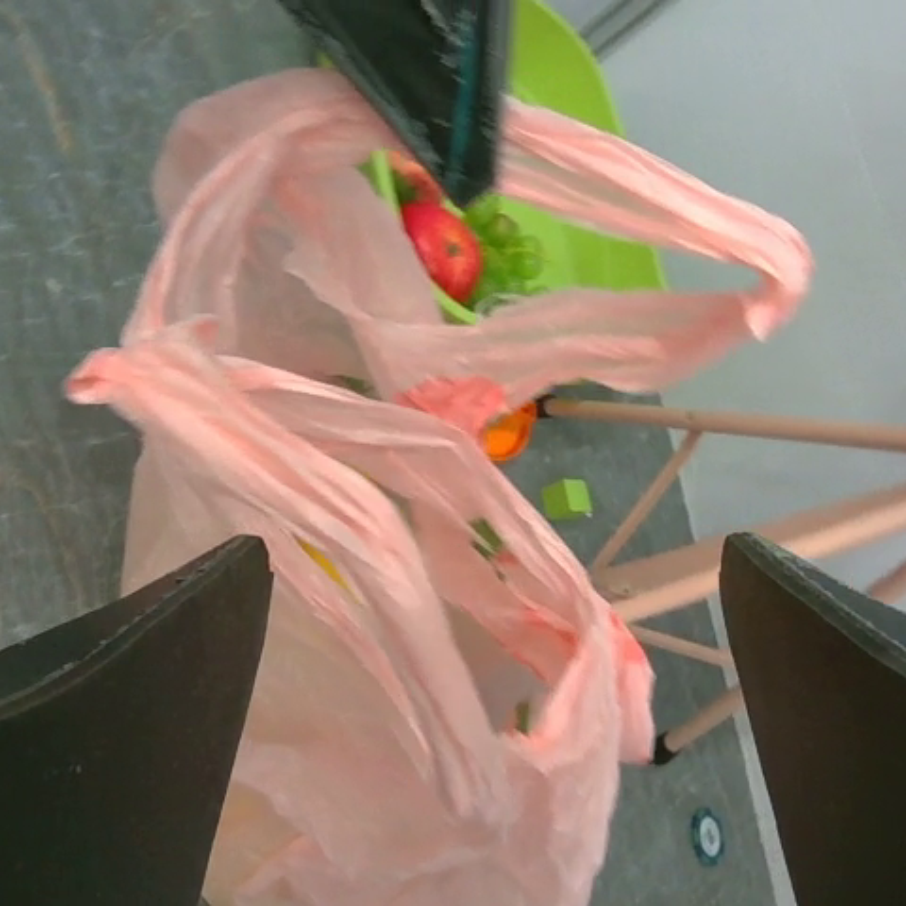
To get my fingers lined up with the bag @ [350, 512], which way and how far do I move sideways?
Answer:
3.3 cm left
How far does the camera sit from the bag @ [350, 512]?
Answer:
18.2 cm
